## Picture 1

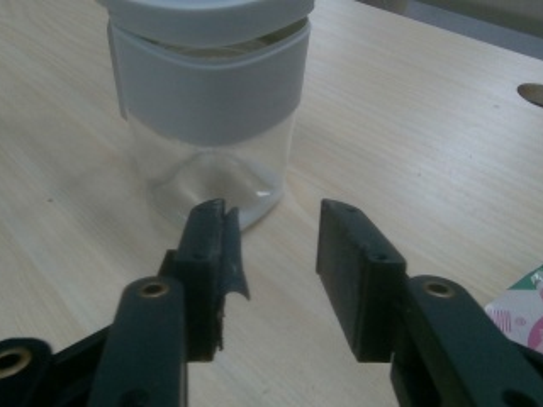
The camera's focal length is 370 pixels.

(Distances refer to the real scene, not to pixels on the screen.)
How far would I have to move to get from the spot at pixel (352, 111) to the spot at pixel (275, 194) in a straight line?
126 mm

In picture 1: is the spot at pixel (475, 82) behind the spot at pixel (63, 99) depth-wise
yes

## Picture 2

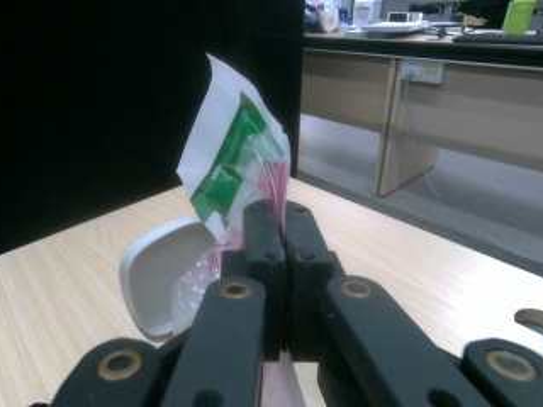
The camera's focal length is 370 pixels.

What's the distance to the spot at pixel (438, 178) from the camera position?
2306 mm

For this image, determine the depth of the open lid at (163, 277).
238 mm

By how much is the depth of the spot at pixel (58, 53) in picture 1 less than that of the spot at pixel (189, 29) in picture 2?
673 mm

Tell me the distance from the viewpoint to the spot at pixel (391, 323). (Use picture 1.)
77 mm

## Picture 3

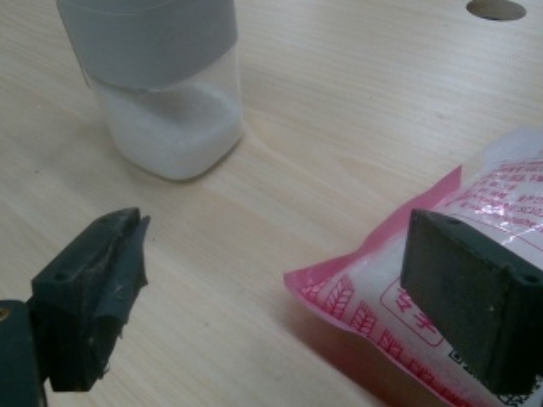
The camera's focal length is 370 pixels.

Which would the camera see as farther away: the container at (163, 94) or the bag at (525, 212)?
the container

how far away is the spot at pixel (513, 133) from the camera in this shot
186 mm

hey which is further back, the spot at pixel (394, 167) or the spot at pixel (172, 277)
the spot at pixel (394, 167)

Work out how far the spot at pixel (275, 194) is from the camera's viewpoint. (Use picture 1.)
226 mm

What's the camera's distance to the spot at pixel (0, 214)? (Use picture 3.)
208 mm

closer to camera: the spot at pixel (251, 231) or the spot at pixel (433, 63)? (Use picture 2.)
the spot at pixel (251, 231)

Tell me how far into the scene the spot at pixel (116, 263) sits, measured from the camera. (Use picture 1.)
185 mm

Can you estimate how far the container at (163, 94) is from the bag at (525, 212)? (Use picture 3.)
158 mm

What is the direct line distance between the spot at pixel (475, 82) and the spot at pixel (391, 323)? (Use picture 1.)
364 mm

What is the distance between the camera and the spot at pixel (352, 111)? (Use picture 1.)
309 mm

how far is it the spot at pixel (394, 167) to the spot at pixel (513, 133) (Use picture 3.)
62 mm

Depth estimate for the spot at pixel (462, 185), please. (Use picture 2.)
2219 mm

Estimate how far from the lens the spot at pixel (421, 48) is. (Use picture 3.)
322 mm

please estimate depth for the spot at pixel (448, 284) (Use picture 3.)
82 mm

